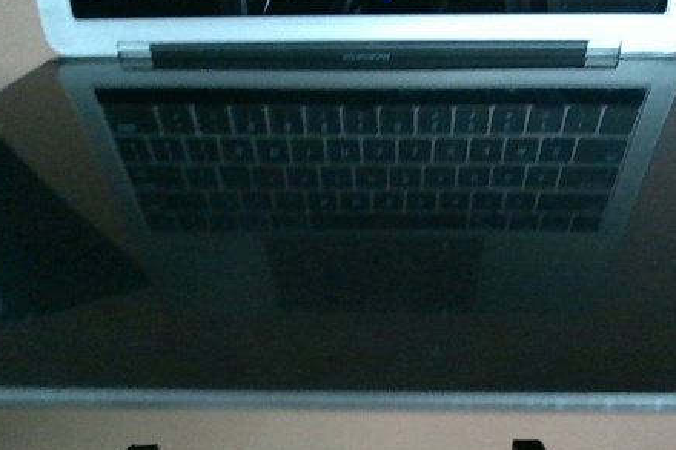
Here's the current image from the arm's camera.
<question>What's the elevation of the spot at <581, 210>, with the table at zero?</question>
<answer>It's 138 mm up.</answer>
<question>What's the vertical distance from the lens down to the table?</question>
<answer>The camera is at 293 mm.</answer>
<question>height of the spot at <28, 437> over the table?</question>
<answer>Its height is 0 mm.</answer>
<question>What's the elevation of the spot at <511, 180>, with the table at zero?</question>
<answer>It's 119 mm up.</answer>
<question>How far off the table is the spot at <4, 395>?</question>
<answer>Its height is 203 mm.</answer>
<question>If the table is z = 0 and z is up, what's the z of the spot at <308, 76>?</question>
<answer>Its height is 27 mm.</answer>
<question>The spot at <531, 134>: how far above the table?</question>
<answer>It's 86 mm up.</answer>
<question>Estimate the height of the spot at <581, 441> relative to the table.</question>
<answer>It's 0 mm up.</answer>
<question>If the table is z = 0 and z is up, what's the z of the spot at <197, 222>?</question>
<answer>It's 142 mm up.</answer>
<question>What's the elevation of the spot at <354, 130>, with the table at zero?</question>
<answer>Its height is 81 mm.</answer>
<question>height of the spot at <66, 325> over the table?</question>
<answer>It's 184 mm up.</answer>
